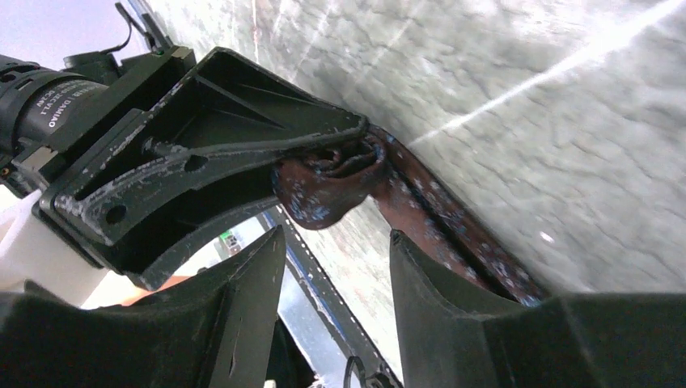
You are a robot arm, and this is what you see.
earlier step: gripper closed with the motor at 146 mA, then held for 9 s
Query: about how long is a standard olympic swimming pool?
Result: it's 50 metres long.
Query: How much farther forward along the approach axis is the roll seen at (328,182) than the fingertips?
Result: About 2.0 centimeters.
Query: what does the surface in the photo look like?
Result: it's a grey, mottled surface with shiny reflections and some pale streaks.
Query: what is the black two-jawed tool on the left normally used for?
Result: it's a robot gripper, used for grabbing and holding things.
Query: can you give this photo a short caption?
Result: robot gripper holding a dark brown strip
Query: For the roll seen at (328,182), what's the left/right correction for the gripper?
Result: Left: 0.4 centimeters.
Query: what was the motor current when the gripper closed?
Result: 146 mA
